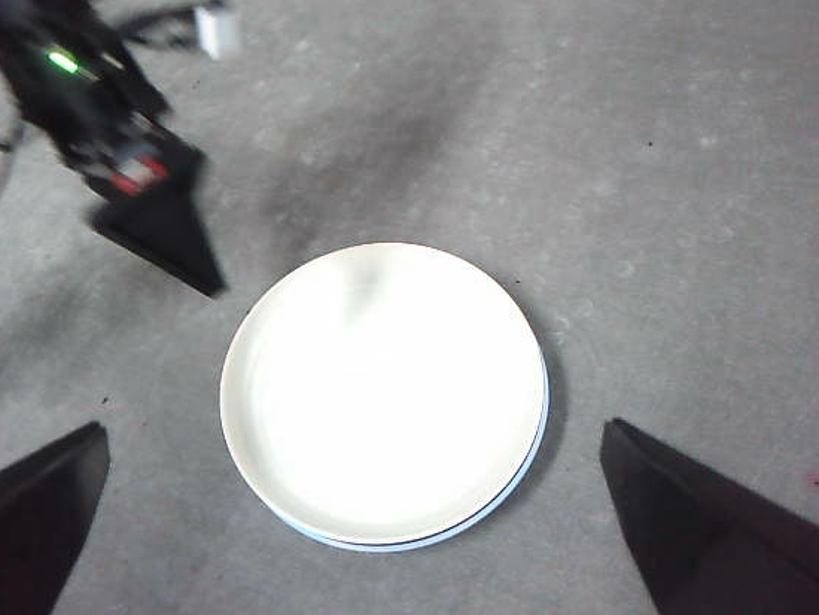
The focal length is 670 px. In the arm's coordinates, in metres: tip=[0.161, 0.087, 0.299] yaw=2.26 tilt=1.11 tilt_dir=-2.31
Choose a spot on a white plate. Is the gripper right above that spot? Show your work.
White plate: pixel (384, 389)
Where the gripper would land: below the image
Gap right in the image ≈ -0.053 m
Gap up in the image ≈ 0.180 m
Image right, in the arm's axes = (cos(yaw), sin(yaw)) = (cos(2.26), sin(2.26)) = (-0.636, 0.772)
Image up, in the arm's axes = (-sin(yaw), cos(yaw)) = (-0.772, -0.636)
Move = gap right × image right + gap up × image up = -0.053 × (-0.636, 0.772) + 0.180 × (-0.772, -0.636) = (-0.105, -0.155) m
New position = tip + move = (0.161, 0.087) + (-0.105, -0.155) = (0.056, -0.068) m
Length of the move = √((-0.105)² + (-0.155)²) = 0.187 m
Lined up (within 0.02 m)? 0.187 ≥ 0.02, so no
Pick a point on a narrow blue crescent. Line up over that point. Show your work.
Narrow blue crescent: pixel (539, 438)
Where the gripper would land: below the image
Gap right in the image ≈ 0.039 m
Gap up in the image ≈ 0.128 m
Image right, in the arm's axes = (cos(yaw), sin(yaw)) = (cos(2.26), sin(2.26)) = (-0.636, 0.772)
Image up, in the arm's axes = (-sin(yaw), cos(yaw)) = (-0.772, -0.636)
Move = gap right × image right + gap up × image up = 0.039 × (-0.636, 0.772) + 0.128 × (-0.772, -0.636) = (-0.124, -0.051) m
New position = tip + move = (0.161, 0.087) + (-0.124, -0.051) = (0.037, 0.036) m
Length of the move = √((-0.124)² + (-0.051)²) = 0.134 m
Lined up before the move (within 0.02 m)? 0.134 ≥ 0.02, so no
